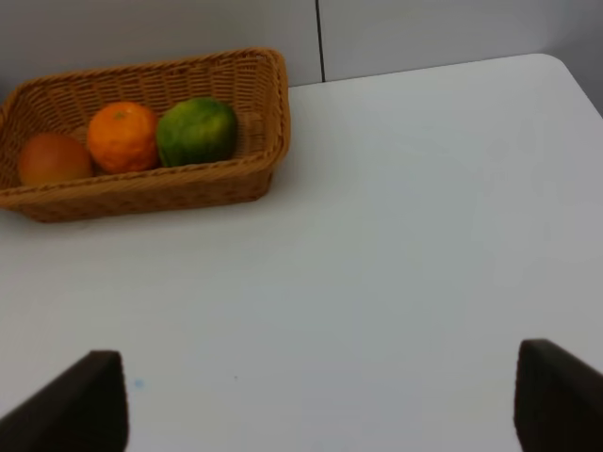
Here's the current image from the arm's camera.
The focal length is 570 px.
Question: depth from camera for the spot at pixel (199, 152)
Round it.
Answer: About 53 centimetres.

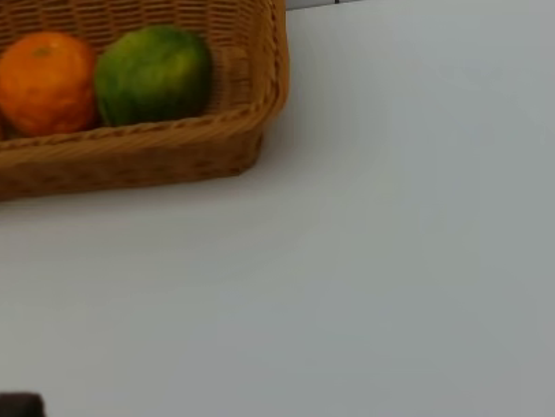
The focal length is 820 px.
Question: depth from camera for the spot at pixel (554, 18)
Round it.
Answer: About 63 centimetres.

